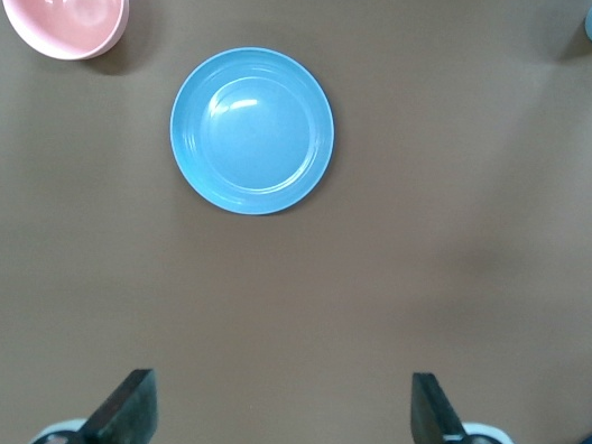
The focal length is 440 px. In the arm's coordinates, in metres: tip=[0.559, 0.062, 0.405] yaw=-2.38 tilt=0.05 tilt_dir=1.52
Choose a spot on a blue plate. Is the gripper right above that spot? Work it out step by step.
Blue plate: at (252, 131)
Going straight down, the gripper lands at: (316, 224)
Offset right in the picture ~ -0.078 m
Offset up in the picture ~ 0.118 m
Picture right, in the arm's axes = (cos(yaw), sin(yaw)) = (cos(-2.38), sin(-2.38)) = (-0.724, -0.690)
Picture up, in the arm's axes = (-sin(yaw), cos(yaw)) = (0.690, -0.724)
Move = offset right * picture right + offset up * picture up = -0.078 * (-0.724, -0.690) + 0.118 * (0.690, -0.724) = (0.138, -0.032) m
Goal = tip + move = (0.559, 0.062) + (0.138, -0.032) = (0.697, 0.030) m
Distance to move = sqrt(0.138**2 + (-0.032)**2) = 0.142 m
Lined up (within 0.02 m)? 0.142 >= 0.02, so no
